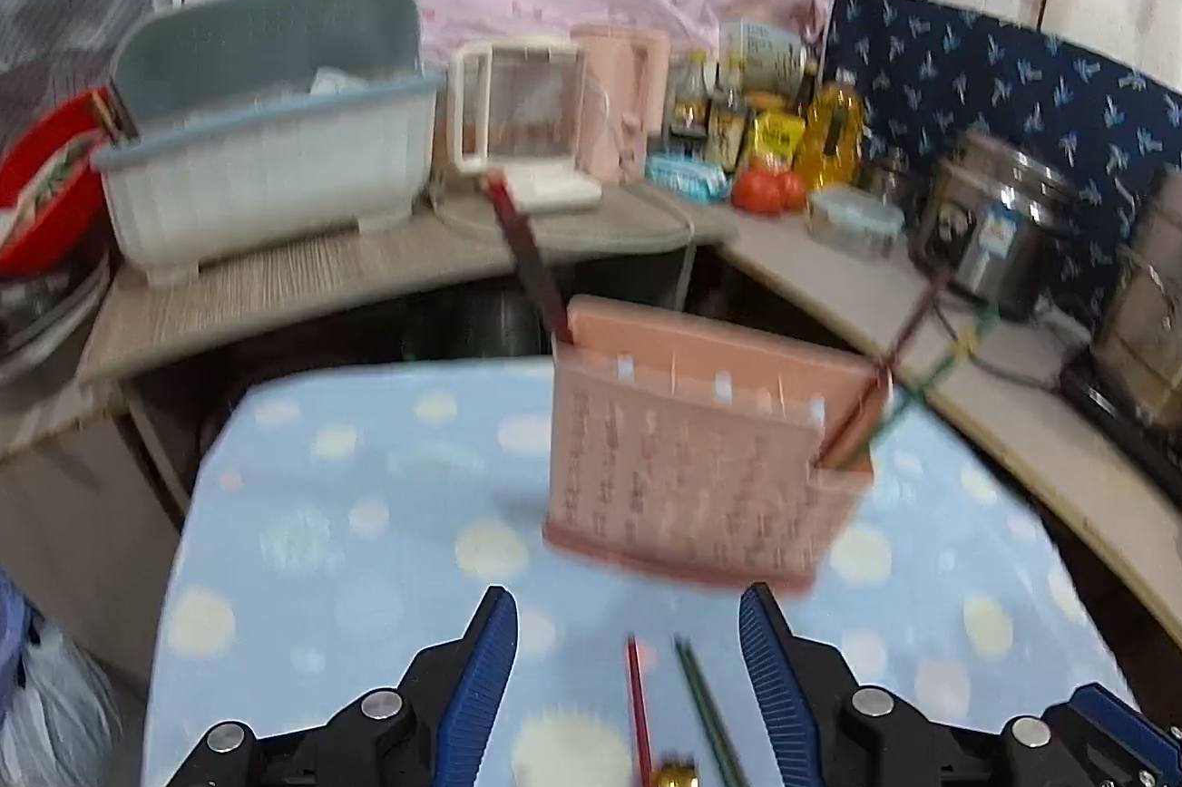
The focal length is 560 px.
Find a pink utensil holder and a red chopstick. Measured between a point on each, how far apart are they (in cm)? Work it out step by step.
Pink utensil holder: pixel (692, 428), depth ≈ 27.4 cm
Red chopstick: pixel (636, 690), depth ≈ 28.9 cm
Difference in the image plane ≈ 14.6 cm
Depth difference = 28.9 - 27.4 = 1.5 cm
Distance = sqrt(difference in the image plane^2 + depth difference^2) = sqrt(14.6^2 + 1.5^2) = 14.7 cm
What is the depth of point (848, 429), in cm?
31.3
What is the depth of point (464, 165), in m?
0.623
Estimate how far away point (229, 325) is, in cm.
41.0
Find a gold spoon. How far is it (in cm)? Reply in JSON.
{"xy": [677, 783], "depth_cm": 24.2}
